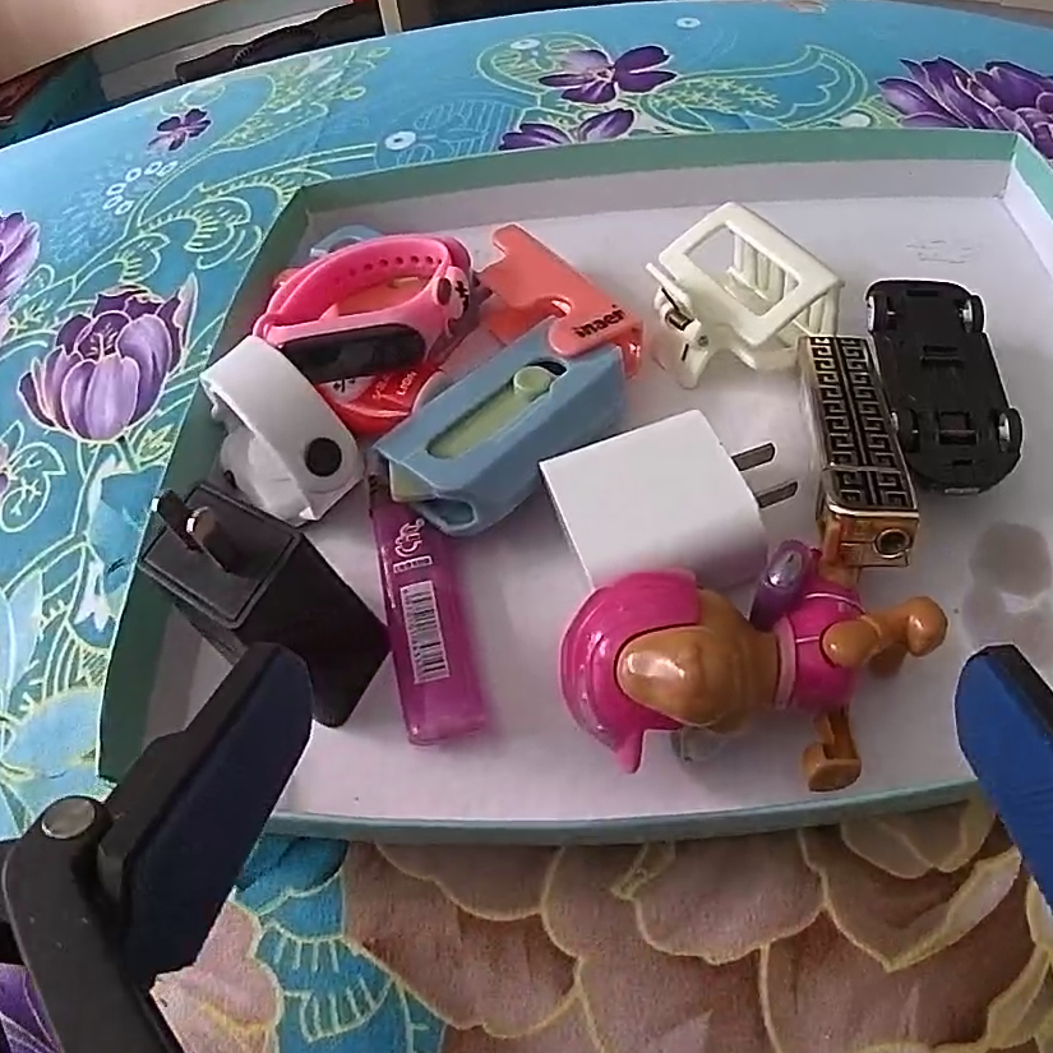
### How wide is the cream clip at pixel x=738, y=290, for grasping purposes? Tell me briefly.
About 5.3 cm.

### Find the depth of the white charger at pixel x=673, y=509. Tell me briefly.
I'd estimate 17.4 cm.

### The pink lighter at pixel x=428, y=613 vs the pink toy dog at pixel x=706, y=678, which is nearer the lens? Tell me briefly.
Closer: the pink toy dog

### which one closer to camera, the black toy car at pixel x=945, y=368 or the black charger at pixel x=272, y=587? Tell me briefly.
The black charger is nearer the lens.

